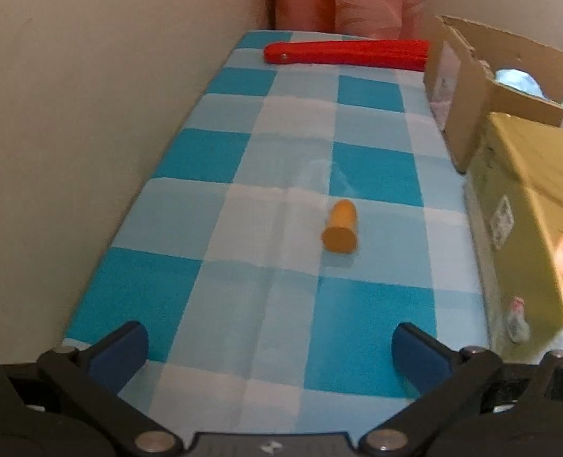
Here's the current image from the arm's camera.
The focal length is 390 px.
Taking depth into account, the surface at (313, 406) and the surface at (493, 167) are 0.139 m apart.
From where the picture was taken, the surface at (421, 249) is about 0.190 m away.
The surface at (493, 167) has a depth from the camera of 0.173 m.
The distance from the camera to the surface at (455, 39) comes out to 0.232 m.
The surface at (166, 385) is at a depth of 0.140 m.
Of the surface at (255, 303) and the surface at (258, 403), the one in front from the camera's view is the surface at (258, 403).
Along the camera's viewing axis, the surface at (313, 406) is 0.135 m out.
